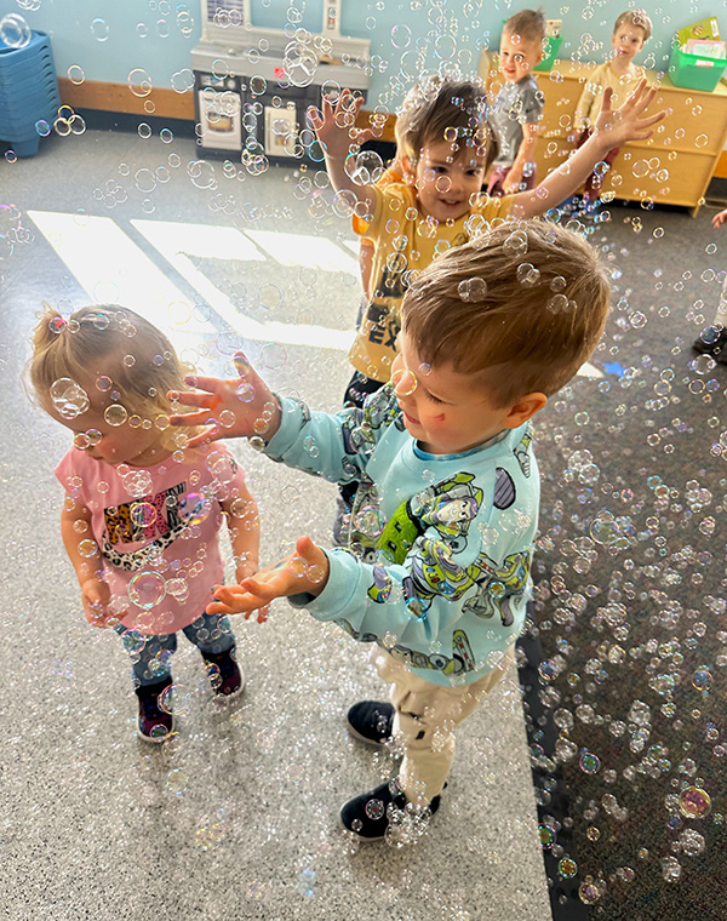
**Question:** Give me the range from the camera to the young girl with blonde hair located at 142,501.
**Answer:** 131.5 centimeters

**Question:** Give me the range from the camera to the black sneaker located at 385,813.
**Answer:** 149.6 centimeters

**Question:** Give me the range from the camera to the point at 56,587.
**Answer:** 181.5 centimeters

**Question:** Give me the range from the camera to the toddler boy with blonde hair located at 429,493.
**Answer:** 114.1 centimeters

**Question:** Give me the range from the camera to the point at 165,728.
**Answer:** 158.0 centimeters

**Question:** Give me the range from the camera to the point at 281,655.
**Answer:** 174.5 centimeters

